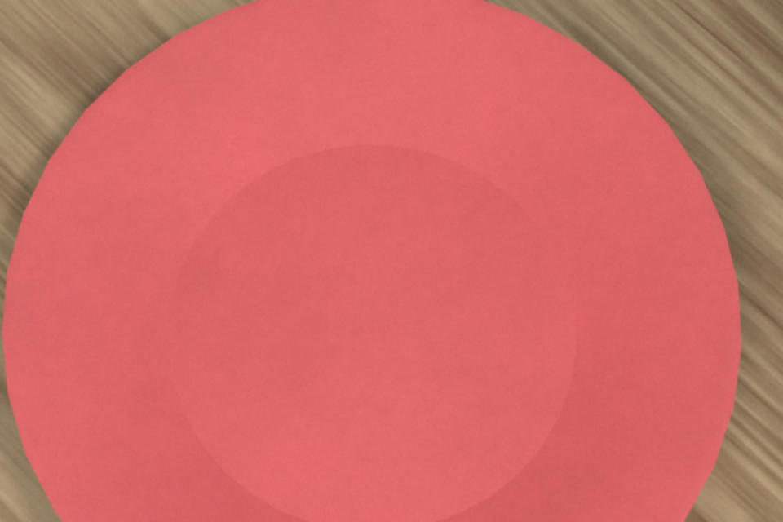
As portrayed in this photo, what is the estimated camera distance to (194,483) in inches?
21.64

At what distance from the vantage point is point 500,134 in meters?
0.588

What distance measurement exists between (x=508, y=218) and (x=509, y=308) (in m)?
0.028

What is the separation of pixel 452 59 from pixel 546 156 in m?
0.041

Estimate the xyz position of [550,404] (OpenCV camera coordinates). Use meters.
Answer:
(0.045, 0.041, 0.564)

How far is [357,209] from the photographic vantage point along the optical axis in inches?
22.99

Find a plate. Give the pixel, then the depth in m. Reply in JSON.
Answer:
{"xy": [371, 281], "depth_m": 0.576}

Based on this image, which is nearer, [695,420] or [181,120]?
[695,420]

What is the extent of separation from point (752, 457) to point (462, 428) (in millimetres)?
84

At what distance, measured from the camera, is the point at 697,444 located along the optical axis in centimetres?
54.3

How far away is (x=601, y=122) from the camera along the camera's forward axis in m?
0.581

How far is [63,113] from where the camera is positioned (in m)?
0.597

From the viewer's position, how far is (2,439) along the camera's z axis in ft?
1.839

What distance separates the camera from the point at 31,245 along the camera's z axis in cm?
55.8

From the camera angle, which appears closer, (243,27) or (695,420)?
(695,420)

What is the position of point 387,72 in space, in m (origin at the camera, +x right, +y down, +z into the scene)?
(-0.001, -0.056, 0.591)

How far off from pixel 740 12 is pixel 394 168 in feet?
0.401
